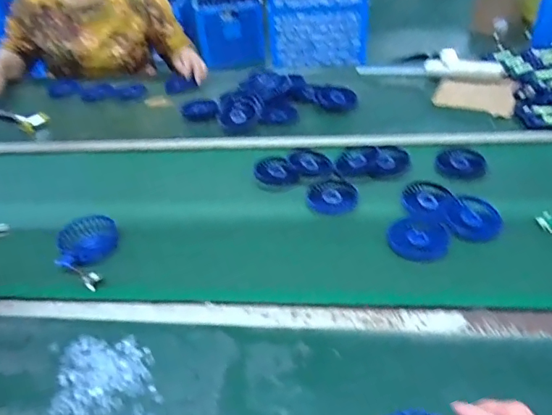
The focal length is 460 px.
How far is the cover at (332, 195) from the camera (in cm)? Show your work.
Edge pixels: (306, 197), (358, 197)
Actual span ≈ 8.9 cm
Span in pixels = 358 − 306 = 52 px
Depth = focal length × actual span / span in pixels = 460 × 8.9 / 52 = 78.7 cm
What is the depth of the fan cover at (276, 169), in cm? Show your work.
Edge pixels: (253, 173), (298, 173)
Actual span ≈ 8.2 cm
Span in pixels = 298 − 253 = 45 px
Depth = focal length × actual span / span in pixels = 460 × 8.2 / 45 = 83.8 cm
